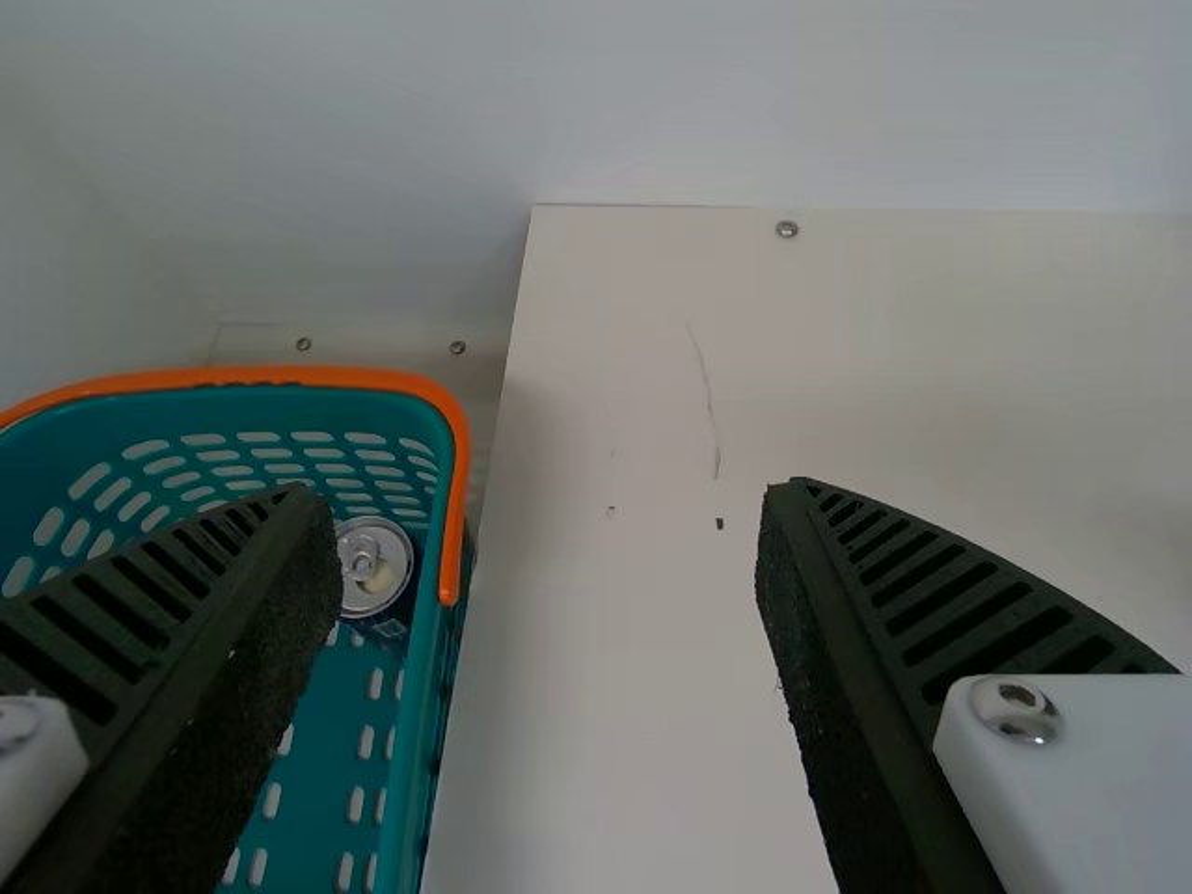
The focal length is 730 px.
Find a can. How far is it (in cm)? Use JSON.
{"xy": [375, 565], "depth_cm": 37.0}
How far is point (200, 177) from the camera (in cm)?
48.9
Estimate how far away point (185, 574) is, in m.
0.09
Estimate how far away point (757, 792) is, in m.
0.32
